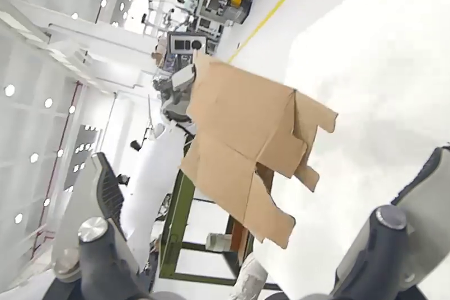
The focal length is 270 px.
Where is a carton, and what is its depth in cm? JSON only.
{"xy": [244, 137], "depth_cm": 27.3}
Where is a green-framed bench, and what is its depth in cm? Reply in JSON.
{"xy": [194, 243], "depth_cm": 117.3}
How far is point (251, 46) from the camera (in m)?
3.718
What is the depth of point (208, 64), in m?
0.317
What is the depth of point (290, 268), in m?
0.516
